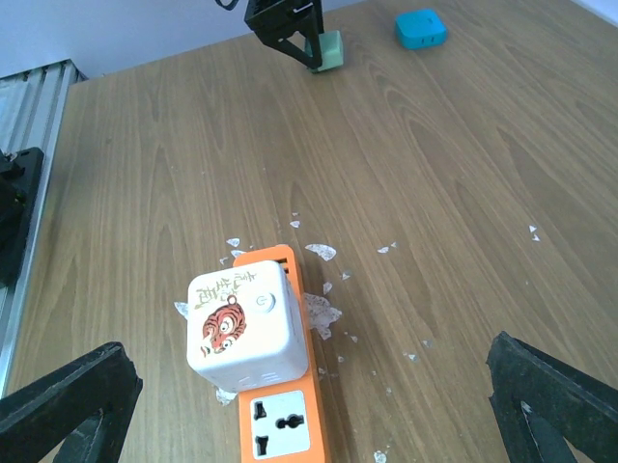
Q: First claim: the green block at <331, 43> is not nearer the camera than the white plug at <280, 429>. Second claim: the white plug at <280, 429> is not nearer the camera than the green block at <331, 43>. Which is accurate, the first claim or the second claim? Format: JSON
A: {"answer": "the first claim"}
Q: In a camera frame with z pointing forward, is the z-offset from the white plastic cube socket at <245, 337> to the green block at <331, 43> negative or positive? Format: JSON
A: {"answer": "positive"}
Q: If the picture loses rows of pixels from its bottom, does the green block at <331, 43> outlast the white plug at <280, 429>? Format: JSON
A: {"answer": "yes"}
